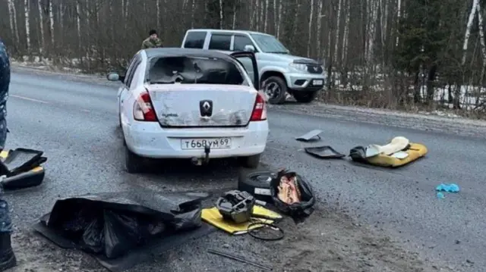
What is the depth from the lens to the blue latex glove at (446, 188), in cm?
642.6
